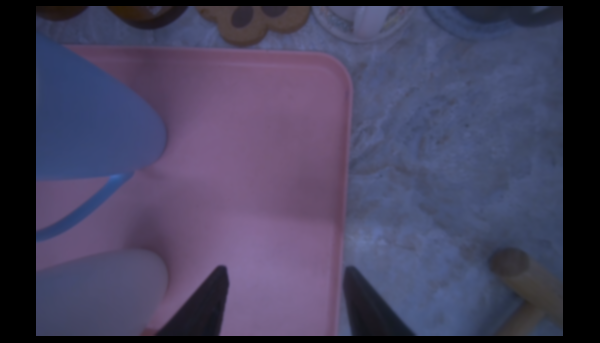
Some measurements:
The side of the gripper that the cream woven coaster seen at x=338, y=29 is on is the right.
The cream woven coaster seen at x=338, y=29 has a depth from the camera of 180mm.
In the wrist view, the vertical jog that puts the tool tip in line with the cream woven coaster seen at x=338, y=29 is 122mm up.
